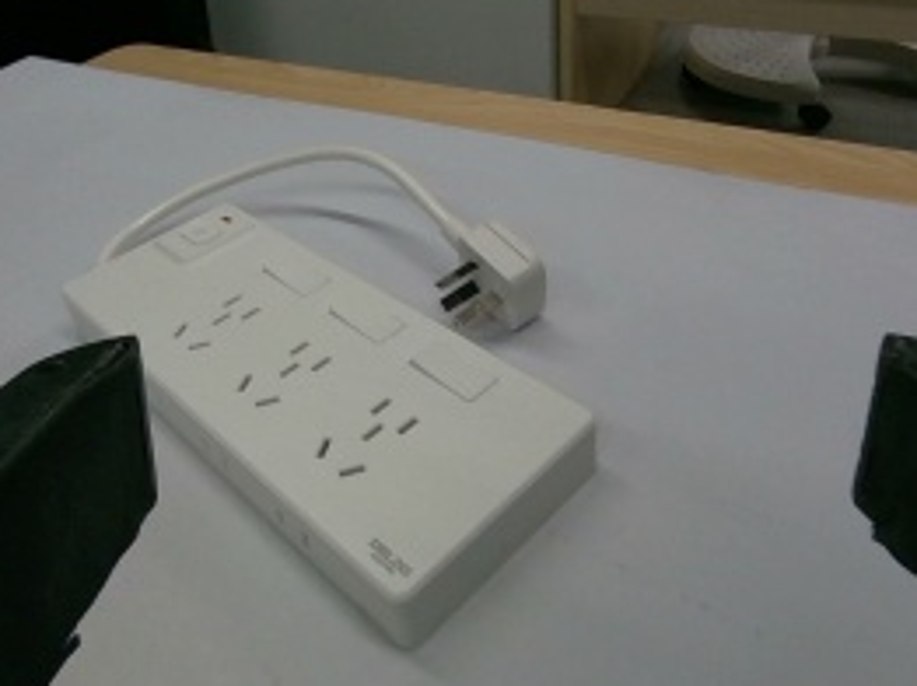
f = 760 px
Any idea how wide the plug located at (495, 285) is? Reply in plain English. About 37 mm.
